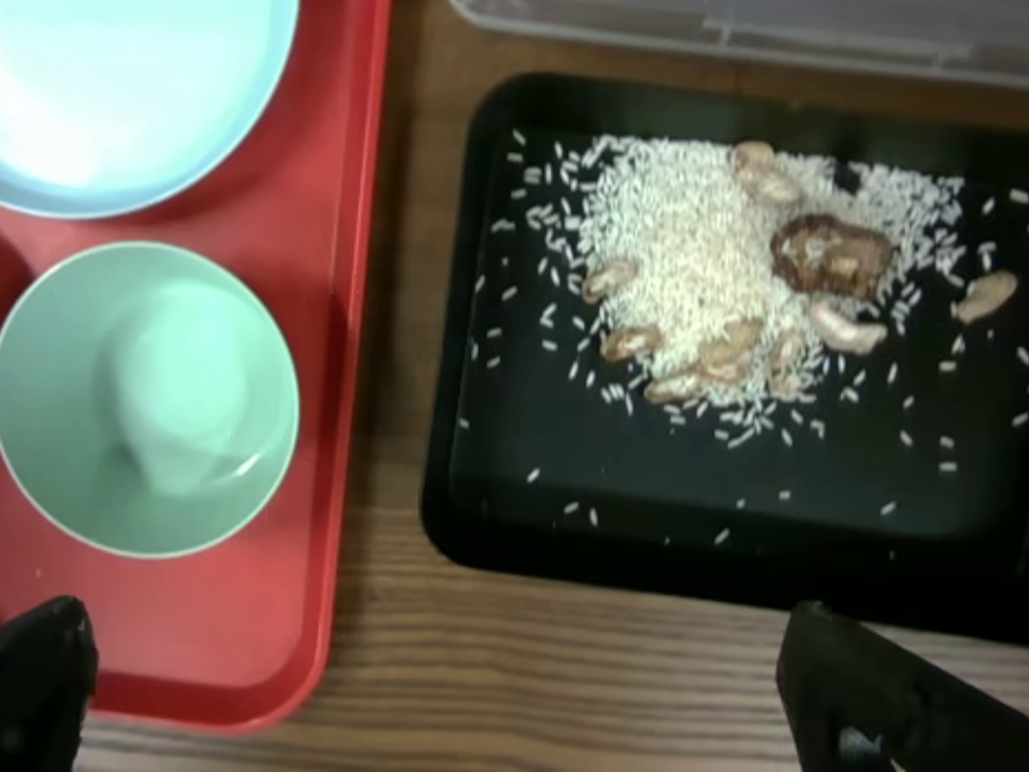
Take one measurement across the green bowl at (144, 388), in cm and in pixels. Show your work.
Physical size ≈ 12.0 cm
Edge pixels: (144, 242), (144, 556)
Size in the image = 556 - 242 = 314 px
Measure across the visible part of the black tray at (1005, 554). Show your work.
Physical size ≈ 19.4 cm
Edge pixels: (774, 607), (837, 113)
Size in the image = sqrt((837 - 774)^2 + (607 - 113)^2) = 498 px
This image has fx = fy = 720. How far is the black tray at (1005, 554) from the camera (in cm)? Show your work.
Depth = focal length * physical size / size in the image = 720 * 19.4 / 498 = 28.0 cm
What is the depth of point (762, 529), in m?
0.30
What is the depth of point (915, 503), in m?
0.30
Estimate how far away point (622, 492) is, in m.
0.31
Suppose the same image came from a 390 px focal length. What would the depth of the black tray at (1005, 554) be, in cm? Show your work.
Depth = focal length * physical size / size in the image = 390 * 19.4 / 498 = 15.2 cm
